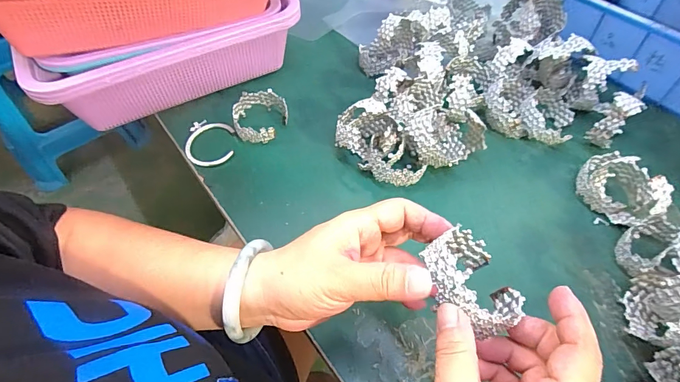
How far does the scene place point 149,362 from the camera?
182 millimetres

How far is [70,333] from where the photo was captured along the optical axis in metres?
0.169

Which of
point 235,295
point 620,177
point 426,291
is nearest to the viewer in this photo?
point 426,291

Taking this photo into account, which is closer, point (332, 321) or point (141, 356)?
point (141, 356)

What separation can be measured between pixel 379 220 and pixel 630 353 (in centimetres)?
23.3

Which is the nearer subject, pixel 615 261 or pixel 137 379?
pixel 137 379

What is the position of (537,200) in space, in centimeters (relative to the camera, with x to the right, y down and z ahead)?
(20.2, 1.0, 38.9)

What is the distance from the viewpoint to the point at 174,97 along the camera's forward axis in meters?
0.456

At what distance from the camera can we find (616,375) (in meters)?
0.289

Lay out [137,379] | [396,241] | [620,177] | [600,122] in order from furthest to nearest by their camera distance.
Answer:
[600,122]
[620,177]
[396,241]
[137,379]

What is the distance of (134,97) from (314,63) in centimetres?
23.4

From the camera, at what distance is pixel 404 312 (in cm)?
31.9

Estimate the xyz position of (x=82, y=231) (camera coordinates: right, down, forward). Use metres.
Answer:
(-0.188, 0.030, 0.278)

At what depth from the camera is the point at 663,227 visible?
13.39 inches

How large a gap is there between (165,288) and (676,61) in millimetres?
570

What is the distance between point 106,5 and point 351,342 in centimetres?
37.1

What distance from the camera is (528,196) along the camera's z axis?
39.2 centimetres

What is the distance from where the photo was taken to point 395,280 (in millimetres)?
211

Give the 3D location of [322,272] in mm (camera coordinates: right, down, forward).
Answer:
(-10, 47, 220)

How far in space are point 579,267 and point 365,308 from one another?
196 millimetres

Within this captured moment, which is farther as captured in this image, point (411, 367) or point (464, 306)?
point (411, 367)

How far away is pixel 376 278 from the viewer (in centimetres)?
21.2

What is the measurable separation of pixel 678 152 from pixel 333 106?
0.399 meters
